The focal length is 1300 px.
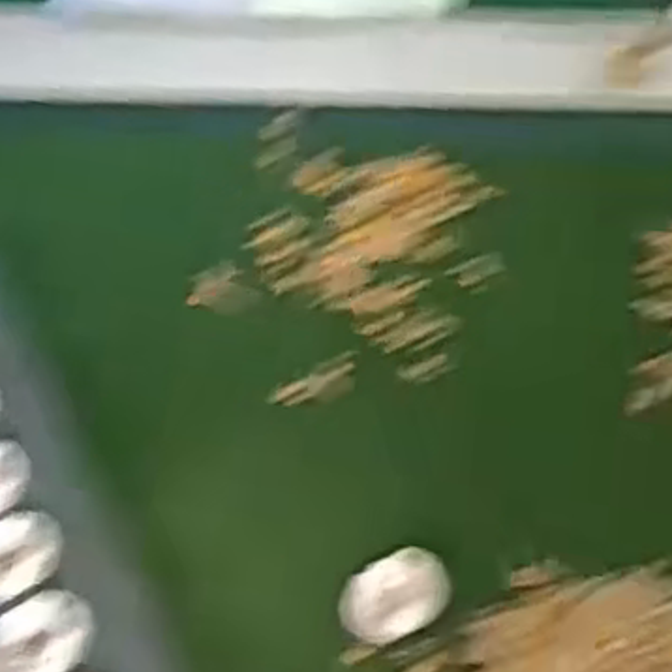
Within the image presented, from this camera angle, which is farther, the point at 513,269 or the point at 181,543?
the point at 513,269

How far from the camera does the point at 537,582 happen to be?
388 mm

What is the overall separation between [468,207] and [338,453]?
0.11 m

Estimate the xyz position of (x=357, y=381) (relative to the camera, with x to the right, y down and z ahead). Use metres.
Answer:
(0.007, 0.015, 0.434)

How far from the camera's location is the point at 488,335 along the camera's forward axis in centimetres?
44.1

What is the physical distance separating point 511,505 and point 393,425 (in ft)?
0.15

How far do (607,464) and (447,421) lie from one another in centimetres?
5.2

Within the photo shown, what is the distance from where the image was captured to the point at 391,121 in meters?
0.49

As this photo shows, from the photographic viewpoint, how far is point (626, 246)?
46.0 centimetres

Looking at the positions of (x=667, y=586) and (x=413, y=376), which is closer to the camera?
(x=667, y=586)

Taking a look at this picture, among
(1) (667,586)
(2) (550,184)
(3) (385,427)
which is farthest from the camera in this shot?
(2) (550,184)

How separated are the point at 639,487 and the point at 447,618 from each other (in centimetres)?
8.0

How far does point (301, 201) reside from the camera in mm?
473

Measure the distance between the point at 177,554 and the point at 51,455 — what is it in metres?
0.05

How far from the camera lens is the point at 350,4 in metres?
0.55

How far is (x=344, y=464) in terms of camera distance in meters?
0.42

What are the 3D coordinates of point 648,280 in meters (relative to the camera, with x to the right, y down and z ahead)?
(0.108, -0.019, 0.451)

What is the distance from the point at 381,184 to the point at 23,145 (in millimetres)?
139

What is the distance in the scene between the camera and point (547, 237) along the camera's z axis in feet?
1.51

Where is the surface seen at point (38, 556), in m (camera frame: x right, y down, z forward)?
(-0.090, 0.067, 0.394)

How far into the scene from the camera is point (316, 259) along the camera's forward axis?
1.509ft

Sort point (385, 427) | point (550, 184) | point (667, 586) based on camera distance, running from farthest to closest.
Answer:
point (550, 184)
point (385, 427)
point (667, 586)

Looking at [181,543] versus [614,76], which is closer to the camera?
[181,543]
